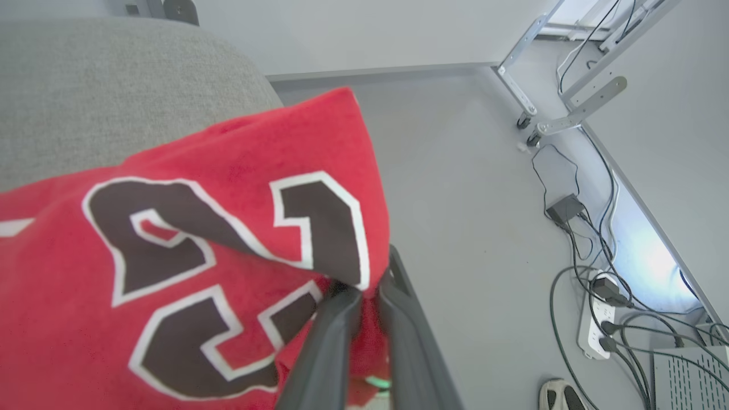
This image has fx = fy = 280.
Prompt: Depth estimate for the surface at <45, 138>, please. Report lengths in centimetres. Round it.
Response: 18

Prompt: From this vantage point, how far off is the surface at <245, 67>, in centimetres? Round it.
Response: 30

